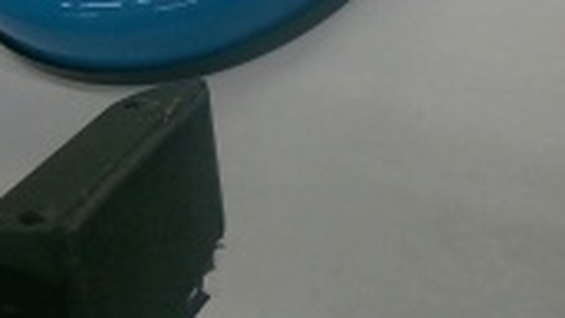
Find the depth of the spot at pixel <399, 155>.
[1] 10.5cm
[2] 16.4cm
[2]
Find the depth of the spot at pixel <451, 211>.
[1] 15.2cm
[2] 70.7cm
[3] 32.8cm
[1]
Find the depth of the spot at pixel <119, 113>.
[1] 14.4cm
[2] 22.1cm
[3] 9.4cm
[3]
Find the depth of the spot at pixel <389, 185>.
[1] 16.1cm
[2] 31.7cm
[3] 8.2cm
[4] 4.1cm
[1]
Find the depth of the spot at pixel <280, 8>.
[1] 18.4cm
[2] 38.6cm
[1]
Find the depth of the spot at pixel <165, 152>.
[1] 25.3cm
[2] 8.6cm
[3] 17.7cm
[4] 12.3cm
[2]
